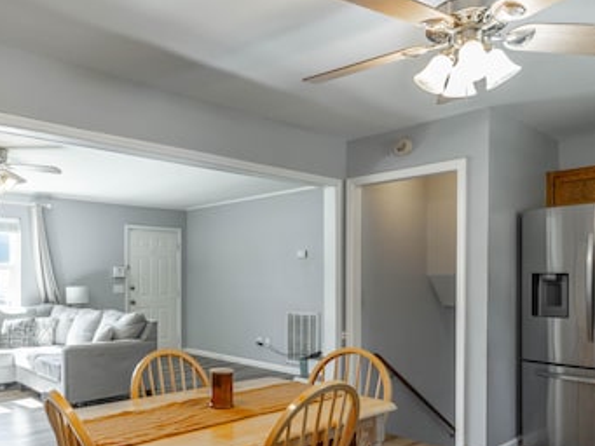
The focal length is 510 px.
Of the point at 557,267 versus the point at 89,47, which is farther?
the point at 557,267

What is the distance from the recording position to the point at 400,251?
4943 millimetres

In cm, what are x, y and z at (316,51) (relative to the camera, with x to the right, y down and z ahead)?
(7, -86, 279)

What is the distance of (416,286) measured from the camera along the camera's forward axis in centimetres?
510

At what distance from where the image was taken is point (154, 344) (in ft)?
16.9

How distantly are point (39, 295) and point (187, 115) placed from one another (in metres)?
4.83

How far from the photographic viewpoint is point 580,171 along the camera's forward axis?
455 centimetres

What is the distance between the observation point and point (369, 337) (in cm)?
450

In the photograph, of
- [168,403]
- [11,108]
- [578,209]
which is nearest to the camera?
[168,403]

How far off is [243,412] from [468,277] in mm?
2315

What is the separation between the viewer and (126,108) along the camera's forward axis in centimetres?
301

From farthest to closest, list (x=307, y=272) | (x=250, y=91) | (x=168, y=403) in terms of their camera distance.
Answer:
(x=307, y=272)
(x=250, y=91)
(x=168, y=403)

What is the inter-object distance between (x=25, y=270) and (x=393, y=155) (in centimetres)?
529

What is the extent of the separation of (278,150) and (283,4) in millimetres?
1721

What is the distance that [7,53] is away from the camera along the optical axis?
2.51 metres

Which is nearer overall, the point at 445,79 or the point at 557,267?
the point at 445,79

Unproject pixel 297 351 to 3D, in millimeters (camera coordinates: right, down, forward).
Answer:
(-26, 1773, 6967)

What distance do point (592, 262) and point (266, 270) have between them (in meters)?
4.43

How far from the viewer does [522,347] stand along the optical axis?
408cm

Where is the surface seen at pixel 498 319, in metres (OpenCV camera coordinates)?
(1.39, 0.71, 3.86)

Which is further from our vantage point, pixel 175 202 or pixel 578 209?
pixel 175 202

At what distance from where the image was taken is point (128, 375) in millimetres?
4899

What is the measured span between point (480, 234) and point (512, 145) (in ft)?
2.49
